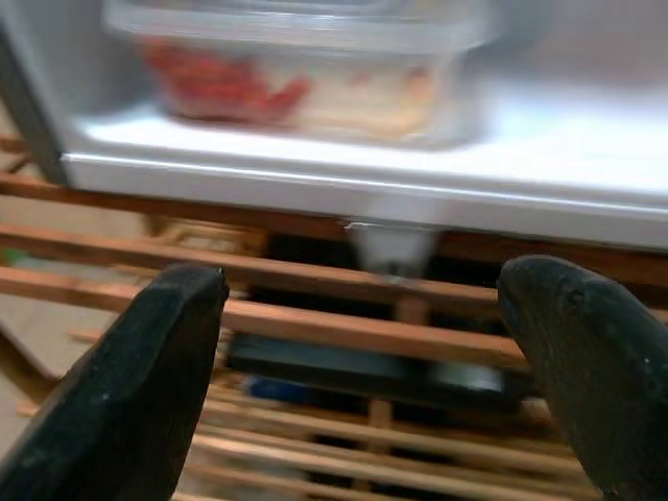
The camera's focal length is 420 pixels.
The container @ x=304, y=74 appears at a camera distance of 20.1 centimetres.
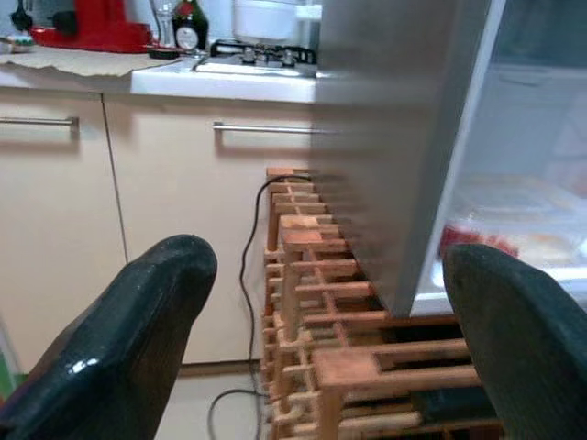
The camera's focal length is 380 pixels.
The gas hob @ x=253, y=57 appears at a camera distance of 74.9 centimetres.
